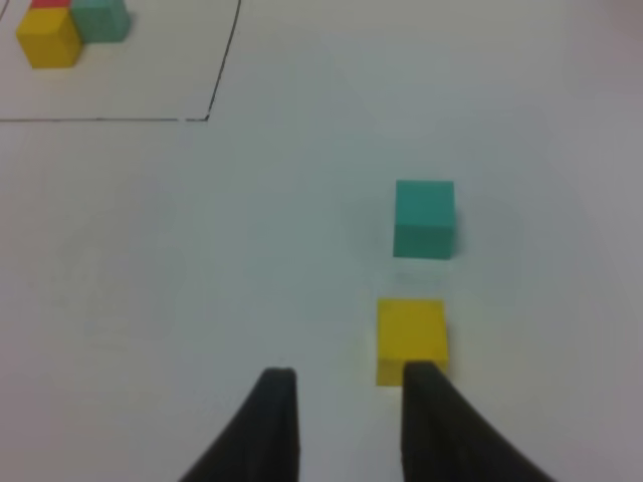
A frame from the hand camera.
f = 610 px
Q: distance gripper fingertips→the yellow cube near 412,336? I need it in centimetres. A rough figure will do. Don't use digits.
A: twenty-five centimetres
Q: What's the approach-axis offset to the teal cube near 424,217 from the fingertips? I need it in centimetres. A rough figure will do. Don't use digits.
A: twenty-eight centimetres
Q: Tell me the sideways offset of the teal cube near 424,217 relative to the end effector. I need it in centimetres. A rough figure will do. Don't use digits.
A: right seven centimetres
